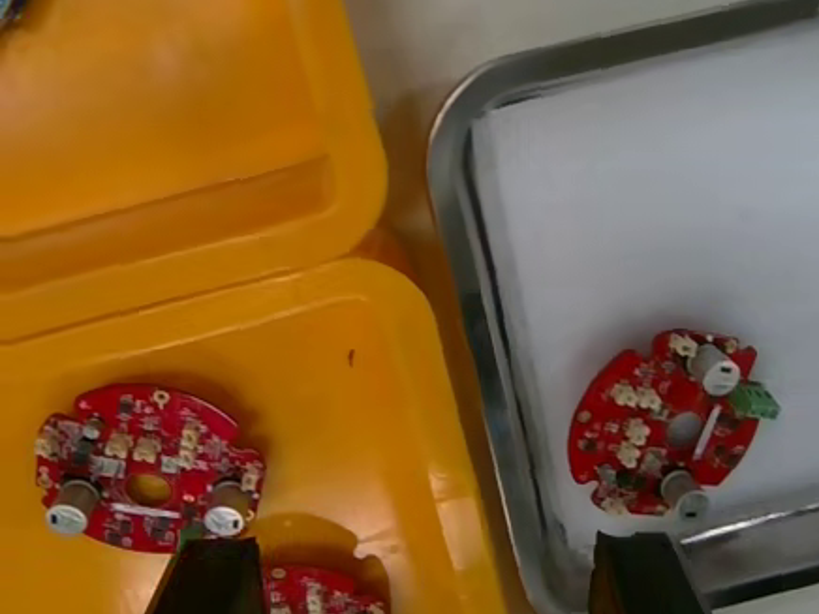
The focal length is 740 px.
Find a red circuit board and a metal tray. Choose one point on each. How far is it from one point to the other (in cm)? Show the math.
Red circuit board: pixel (117, 440), depth ≈ 29.4 cm
Metal tray: pixel (818, 89), depth ≈ 29.2 cm
Gap across the image ≈ 31.3 cm
Depth gap = 29.4 - 29.2 = 0.2 cm
Straight-line distance = sqrt(gap across the image^2 + depth gap^2) = sqrt(31.3^2 + 0.2^2) = 31.3 cm
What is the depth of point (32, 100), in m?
0.27
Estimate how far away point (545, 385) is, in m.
0.32
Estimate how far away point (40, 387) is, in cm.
30.0
